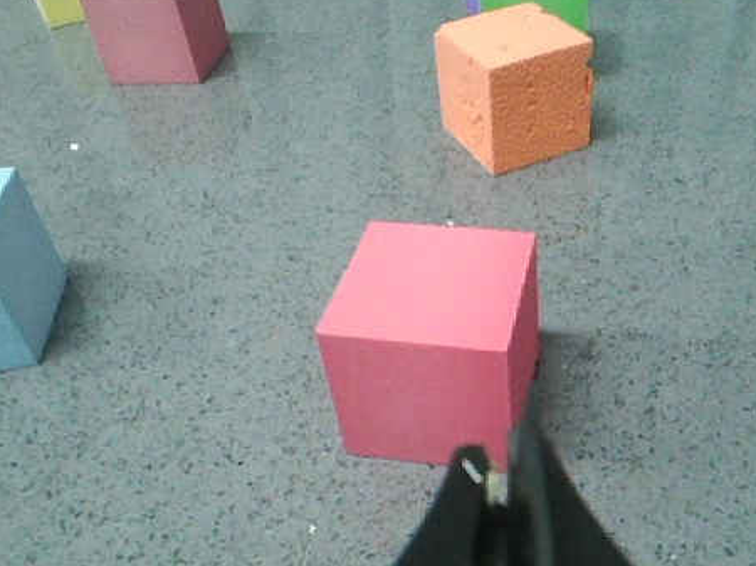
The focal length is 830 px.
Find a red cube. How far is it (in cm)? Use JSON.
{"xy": [429, 328], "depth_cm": 25.8}
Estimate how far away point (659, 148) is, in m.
0.447
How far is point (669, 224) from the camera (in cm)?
39.3
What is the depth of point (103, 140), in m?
0.484
